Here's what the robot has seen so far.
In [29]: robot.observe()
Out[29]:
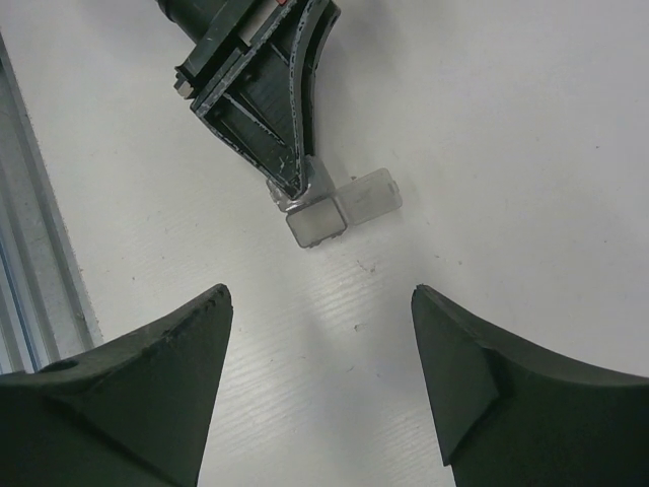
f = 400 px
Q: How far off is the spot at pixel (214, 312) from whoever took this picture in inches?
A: Roughly 5.0 in.
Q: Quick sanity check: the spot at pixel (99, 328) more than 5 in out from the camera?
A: Yes.
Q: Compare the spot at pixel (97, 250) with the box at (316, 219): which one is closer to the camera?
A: The box at (316, 219).
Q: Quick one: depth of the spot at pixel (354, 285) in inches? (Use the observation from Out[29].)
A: Roughly 11.4 in.
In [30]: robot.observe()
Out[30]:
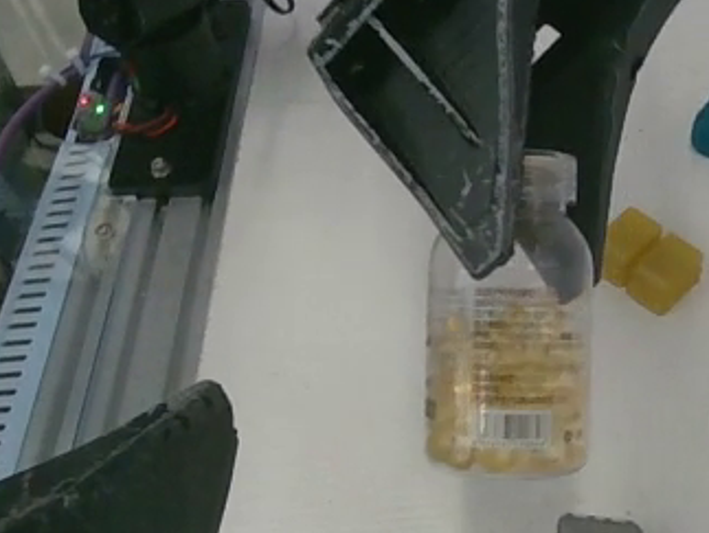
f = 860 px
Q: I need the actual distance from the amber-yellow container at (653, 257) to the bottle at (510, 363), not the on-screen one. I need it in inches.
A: Roughly 10.4 in.
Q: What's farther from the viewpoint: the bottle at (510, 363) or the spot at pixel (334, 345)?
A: The spot at pixel (334, 345).
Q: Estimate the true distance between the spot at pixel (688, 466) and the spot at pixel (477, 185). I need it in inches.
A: Roughly 10.1 in.
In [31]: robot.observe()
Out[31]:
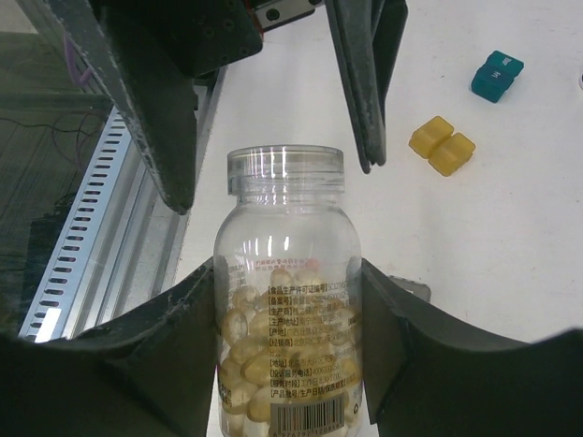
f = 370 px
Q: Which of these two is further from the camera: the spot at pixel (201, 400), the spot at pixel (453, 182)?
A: The spot at pixel (453, 182).
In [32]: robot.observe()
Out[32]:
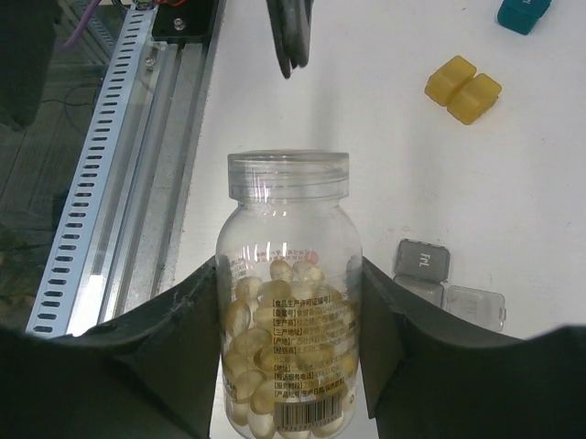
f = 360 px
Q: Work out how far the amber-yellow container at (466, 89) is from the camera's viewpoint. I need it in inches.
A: Roughly 12.9 in.
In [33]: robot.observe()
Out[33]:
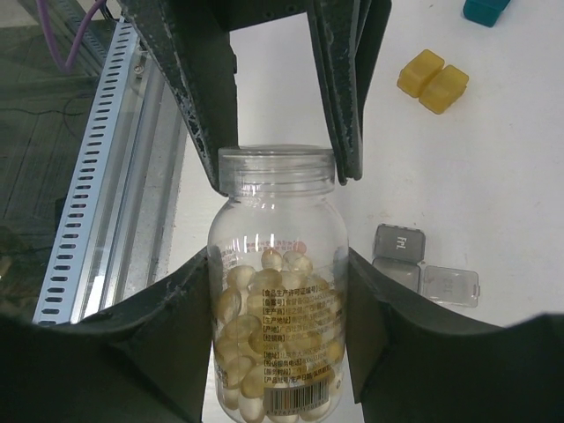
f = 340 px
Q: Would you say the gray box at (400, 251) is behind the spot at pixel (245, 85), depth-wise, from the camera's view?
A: No.
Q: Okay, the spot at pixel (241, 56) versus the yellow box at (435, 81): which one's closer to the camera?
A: The yellow box at (435, 81).
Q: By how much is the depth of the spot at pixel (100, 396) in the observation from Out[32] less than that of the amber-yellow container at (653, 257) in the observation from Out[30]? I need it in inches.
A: 16.3 in.
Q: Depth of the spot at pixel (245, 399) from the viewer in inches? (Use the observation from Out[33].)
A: Roughly 4.4 in.
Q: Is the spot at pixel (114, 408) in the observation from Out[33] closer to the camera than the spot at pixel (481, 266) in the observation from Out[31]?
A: Yes.
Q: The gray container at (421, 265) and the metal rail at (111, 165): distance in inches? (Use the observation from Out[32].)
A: Roughly 12.4 in.
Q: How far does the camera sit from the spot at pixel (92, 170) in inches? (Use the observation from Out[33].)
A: Roughly 14.9 in.
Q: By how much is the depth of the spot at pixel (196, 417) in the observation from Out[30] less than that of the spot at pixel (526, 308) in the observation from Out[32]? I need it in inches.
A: 5.6 in.
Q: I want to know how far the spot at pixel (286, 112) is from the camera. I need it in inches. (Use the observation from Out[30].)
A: Roughly 24.3 in.
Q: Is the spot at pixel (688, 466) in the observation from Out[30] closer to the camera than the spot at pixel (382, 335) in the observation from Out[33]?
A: No.
